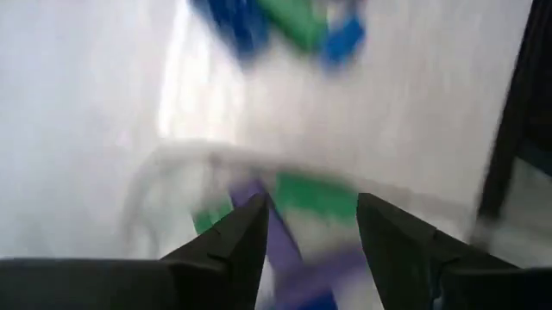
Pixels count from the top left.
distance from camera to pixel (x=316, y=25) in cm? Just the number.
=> 19.2
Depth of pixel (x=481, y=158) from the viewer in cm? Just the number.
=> 24.0
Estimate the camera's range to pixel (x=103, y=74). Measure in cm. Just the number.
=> 21.7
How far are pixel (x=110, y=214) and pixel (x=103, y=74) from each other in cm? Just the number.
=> 11.2
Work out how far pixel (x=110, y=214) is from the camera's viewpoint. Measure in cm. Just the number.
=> 22.6
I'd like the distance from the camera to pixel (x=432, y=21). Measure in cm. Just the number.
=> 22.9
